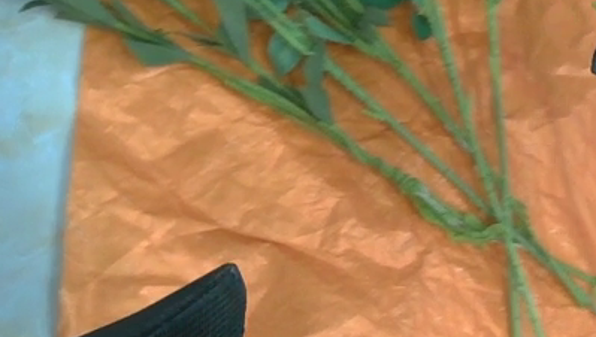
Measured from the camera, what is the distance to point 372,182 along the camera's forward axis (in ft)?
1.249

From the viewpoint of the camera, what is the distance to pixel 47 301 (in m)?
0.322

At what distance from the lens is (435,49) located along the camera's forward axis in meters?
0.412

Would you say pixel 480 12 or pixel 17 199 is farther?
pixel 480 12

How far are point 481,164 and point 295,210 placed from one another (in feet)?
0.400

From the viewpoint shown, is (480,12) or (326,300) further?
(480,12)

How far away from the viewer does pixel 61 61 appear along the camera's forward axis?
351 mm

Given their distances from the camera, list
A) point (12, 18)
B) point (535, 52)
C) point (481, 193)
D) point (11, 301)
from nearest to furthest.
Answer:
1. point (11, 301)
2. point (12, 18)
3. point (481, 193)
4. point (535, 52)

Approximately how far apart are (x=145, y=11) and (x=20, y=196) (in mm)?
110

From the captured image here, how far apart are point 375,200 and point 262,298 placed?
8.7 centimetres

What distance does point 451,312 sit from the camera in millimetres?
375

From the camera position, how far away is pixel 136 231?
1.106 feet

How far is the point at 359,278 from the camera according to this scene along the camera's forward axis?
0.363m

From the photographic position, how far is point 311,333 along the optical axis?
34.6 cm

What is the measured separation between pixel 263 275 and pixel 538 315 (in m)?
0.183

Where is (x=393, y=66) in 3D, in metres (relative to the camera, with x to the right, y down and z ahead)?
(0.058, -0.062, 0.389)

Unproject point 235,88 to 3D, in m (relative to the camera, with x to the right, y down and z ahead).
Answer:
(-0.032, -0.043, 0.368)

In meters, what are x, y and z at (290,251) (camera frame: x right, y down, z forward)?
(-0.003, 0.045, 0.358)

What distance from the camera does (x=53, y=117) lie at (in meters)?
0.343

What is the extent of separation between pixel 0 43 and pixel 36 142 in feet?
0.166

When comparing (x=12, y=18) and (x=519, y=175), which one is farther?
(x=519, y=175)

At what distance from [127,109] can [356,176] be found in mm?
125

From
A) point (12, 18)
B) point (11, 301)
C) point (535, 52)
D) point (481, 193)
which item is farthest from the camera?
point (535, 52)
